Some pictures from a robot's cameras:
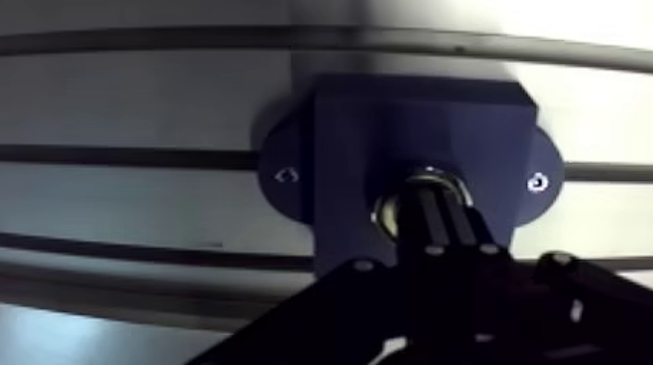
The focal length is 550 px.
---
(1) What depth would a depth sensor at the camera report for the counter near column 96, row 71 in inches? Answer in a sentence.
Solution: From where the picture was taken, the counter near column 96, row 71 is about 7.7 inches away.
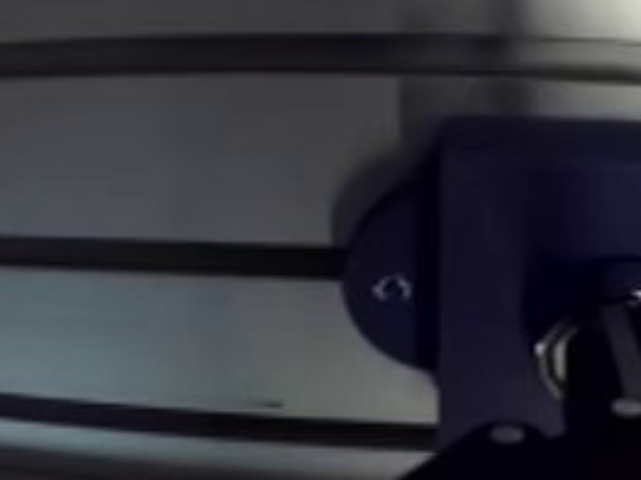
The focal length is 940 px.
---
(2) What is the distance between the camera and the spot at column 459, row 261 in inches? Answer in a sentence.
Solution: Seen from the camera, the spot at column 459, row 261 lies at a depth of 7.3 inches.
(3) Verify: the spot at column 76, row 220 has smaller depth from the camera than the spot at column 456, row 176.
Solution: Nope.
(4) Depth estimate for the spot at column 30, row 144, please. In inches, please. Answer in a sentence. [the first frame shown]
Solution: Relative to the camera, the spot at column 30, row 144 sits at a depth of 8.4 inches.
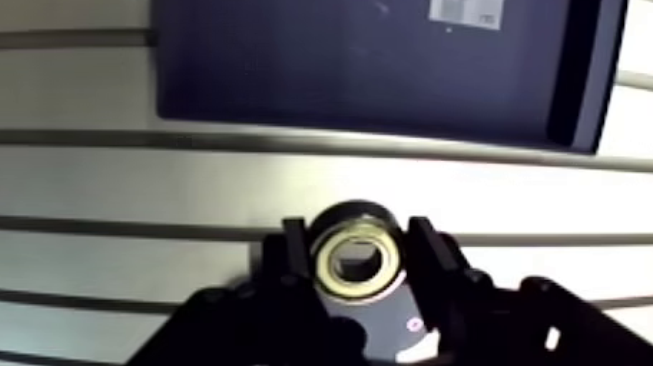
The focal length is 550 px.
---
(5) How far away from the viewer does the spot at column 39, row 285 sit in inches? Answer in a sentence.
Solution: The distance between the lens and the spot at column 39, row 285 is 10.9 inches.
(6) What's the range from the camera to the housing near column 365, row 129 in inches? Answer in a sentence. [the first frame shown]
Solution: From the lens, the housing near column 365, row 129 is about 7.0 inches away.
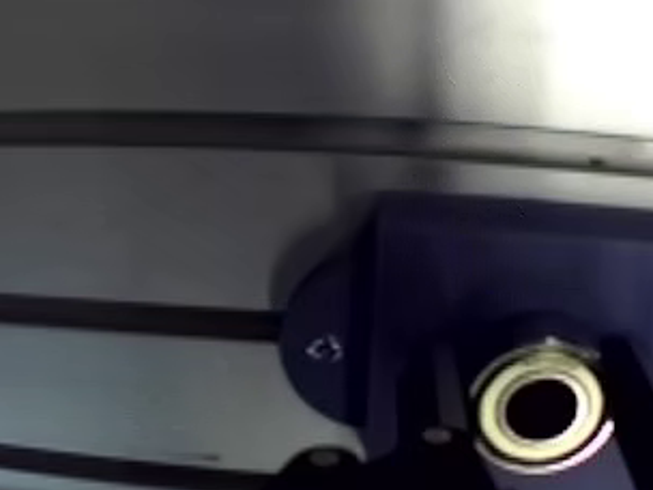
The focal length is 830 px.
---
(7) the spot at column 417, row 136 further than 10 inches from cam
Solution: Nope.
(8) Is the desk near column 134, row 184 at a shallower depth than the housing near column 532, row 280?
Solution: Nope.
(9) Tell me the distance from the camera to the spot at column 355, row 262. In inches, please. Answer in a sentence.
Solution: The spot at column 355, row 262 has a depth from the camera of 7.4 inches.
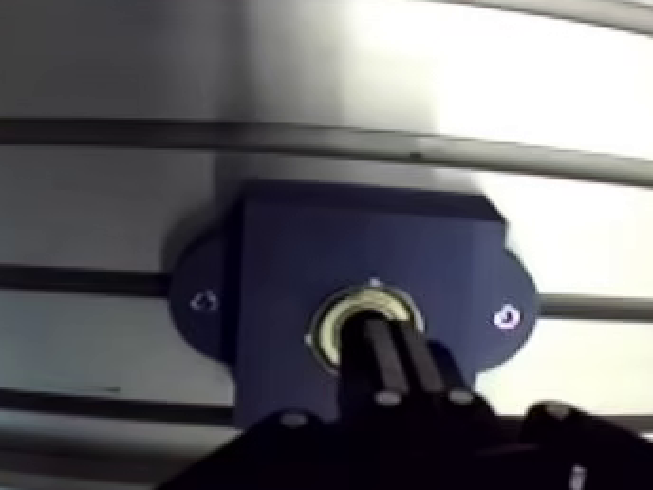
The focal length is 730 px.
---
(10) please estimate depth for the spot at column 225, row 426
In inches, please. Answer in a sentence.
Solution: The depth of the spot at column 225, row 426 is 10.0 inches.
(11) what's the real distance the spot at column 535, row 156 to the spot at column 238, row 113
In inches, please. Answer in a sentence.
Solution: The spot at column 535, row 156 and the spot at column 238, row 113 are 3.7 inches apart.
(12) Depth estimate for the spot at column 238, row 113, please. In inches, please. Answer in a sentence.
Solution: From where the picture was taken, the spot at column 238, row 113 is about 8.3 inches away.
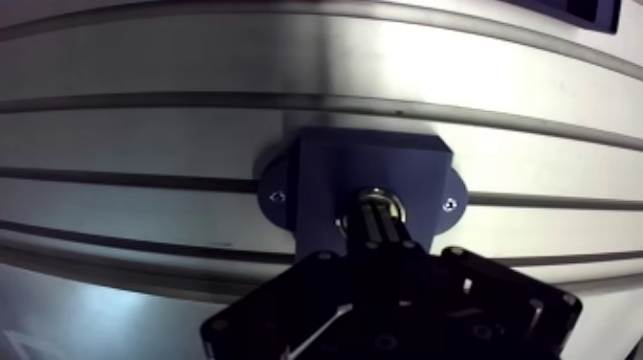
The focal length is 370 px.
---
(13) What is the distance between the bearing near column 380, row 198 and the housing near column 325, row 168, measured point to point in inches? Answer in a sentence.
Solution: A string stretched from the bearing near column 380, row 198 to the housing near column 325, row 168 would measure 1.2 inches.
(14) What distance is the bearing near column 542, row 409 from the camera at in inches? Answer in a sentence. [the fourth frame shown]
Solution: Relative to the camera, the bearing near column 542, row 409 sits at a depth of 6.8 inches.
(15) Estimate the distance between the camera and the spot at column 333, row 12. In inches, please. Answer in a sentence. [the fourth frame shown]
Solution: From the lens, the spot at column 333, row 12 is about 7.0 inches away.
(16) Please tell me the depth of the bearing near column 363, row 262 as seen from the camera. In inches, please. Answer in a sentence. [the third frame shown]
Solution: The distance between the lens and the bearing near column 363, row 262 is 7.2 inches.
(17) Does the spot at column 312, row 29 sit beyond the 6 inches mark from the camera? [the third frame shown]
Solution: Yep.
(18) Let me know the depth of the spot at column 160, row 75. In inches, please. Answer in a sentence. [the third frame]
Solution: Measured from the camera, the spot at column 160, row 75 is 8.5 inches away.
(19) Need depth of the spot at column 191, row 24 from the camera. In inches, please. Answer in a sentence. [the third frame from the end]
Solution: Judging by eye, the spot at column 191, row 24 is 7.2 inches from the camera.
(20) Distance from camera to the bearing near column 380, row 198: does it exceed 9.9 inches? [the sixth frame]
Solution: Nope.
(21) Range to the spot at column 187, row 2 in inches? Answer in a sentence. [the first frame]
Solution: From the lens, the spot at column 187, row 2 is about 7.2 inches away.
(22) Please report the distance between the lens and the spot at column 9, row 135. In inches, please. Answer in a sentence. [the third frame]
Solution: The range from the camera to the spot at column 9, row 135 is 9.7 inches.
